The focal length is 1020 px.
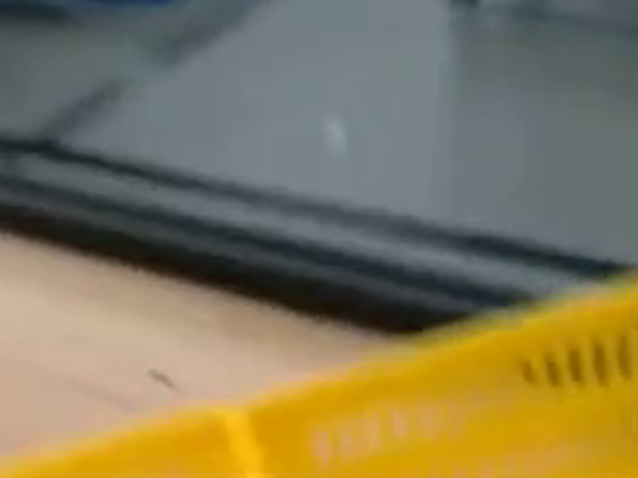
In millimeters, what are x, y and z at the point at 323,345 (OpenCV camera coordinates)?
(2, 38, 354)

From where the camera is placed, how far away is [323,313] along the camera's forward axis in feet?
1.201

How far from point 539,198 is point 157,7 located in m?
1.530

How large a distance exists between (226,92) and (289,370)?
2.241 m

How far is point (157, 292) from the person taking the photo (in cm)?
39.3

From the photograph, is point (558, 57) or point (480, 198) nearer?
point (480, 198)

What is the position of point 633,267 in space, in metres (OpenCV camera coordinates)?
(0.547, 0.049, 1.731)

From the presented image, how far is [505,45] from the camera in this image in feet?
8.375

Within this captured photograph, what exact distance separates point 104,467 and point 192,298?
146 millimetres

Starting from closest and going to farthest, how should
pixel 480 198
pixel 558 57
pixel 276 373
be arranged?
1. pixel 276 373
2. pixel 480 198
3. pixel 558 57

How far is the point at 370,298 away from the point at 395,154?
1836 mm

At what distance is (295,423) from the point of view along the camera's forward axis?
0.252 metres

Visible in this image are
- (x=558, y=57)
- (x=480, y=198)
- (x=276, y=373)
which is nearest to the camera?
(x=276, y=373)

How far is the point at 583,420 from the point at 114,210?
0.721ft

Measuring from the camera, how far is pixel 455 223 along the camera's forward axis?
6.305ft

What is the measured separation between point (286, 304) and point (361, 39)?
237.5cm

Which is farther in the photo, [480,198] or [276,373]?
[480,198]

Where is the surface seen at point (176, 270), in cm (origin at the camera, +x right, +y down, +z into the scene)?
(-5.5, 1.3, 39.9)

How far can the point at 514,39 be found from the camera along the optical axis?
2.565m

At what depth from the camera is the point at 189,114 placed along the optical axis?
2454 millimetres

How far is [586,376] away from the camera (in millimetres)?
267

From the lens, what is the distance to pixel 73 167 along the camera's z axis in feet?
7.592
